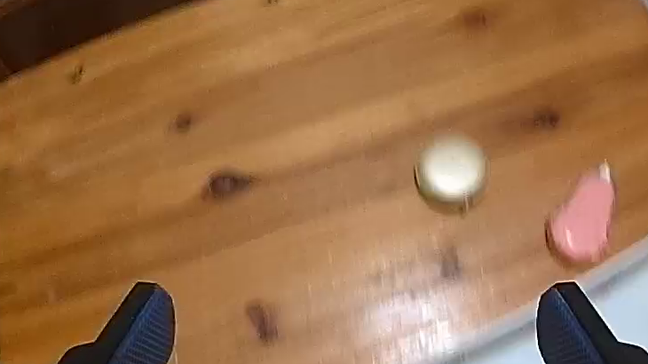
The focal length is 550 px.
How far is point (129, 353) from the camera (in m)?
0.089
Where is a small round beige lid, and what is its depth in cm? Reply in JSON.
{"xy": [449, 174], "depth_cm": 38.3}
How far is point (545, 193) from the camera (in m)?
0.387
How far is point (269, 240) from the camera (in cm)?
38.7
